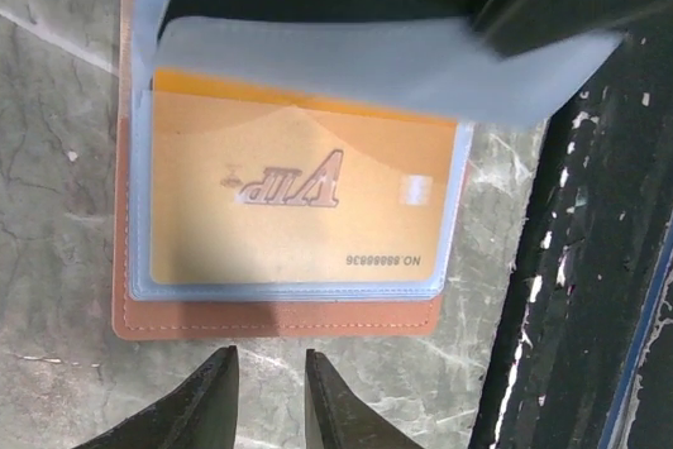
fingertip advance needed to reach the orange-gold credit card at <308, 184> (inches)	1.4
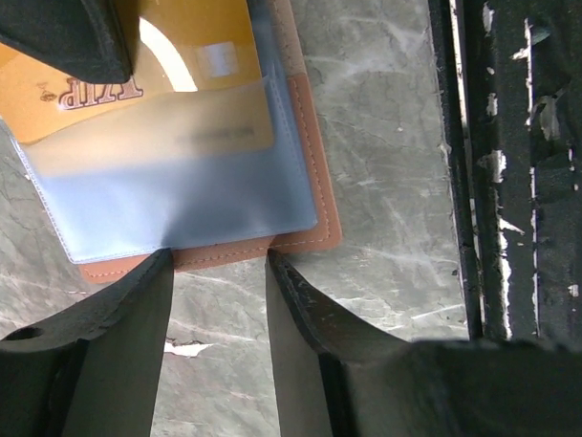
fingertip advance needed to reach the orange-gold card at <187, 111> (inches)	0.7
